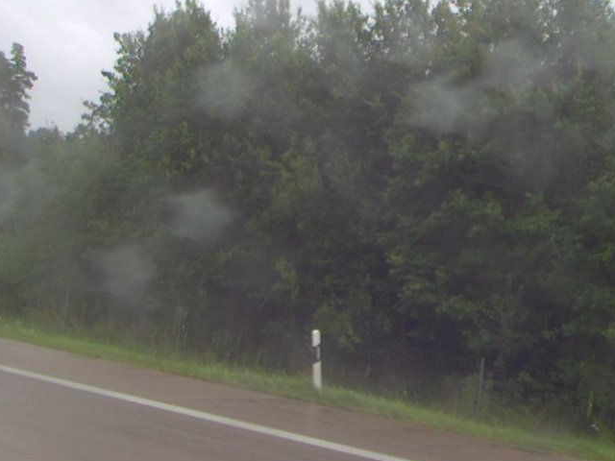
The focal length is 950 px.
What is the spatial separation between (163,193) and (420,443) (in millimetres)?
28173

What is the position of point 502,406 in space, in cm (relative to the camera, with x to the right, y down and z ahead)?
(537, 467, 2570)

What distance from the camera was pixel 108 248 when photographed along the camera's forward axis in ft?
110

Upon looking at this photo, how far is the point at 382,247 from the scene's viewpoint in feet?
94.9

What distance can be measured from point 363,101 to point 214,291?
838 cm

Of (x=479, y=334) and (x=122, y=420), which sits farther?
(x=479, y=334)

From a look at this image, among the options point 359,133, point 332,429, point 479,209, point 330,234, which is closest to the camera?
point 332,429

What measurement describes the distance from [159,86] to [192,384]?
21.8 metres

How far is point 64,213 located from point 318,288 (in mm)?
12736

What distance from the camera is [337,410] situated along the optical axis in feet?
41.1

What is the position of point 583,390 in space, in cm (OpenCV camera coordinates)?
(742, 412, 2490)

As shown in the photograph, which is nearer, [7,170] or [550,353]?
[550,353]

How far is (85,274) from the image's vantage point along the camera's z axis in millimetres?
35865

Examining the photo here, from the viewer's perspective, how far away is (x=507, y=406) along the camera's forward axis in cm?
2577

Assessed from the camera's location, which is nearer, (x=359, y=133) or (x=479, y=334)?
(x=479, y=334)

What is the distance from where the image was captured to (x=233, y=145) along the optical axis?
3180 cm

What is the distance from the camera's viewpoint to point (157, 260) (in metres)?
33.0

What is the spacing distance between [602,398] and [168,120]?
56.7ft

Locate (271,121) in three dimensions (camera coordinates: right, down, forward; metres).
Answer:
(-1.29, -3.77, 34.70)

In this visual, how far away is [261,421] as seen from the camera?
1047cm

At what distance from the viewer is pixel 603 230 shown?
25044mm

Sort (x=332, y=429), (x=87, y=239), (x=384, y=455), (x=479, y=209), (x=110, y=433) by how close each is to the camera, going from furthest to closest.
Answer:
(x=87, y=239)
(x=479, y=209)
(x=332, y=429)
(x=384, y=455)
(x=110, y=433)

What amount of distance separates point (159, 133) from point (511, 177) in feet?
41.0
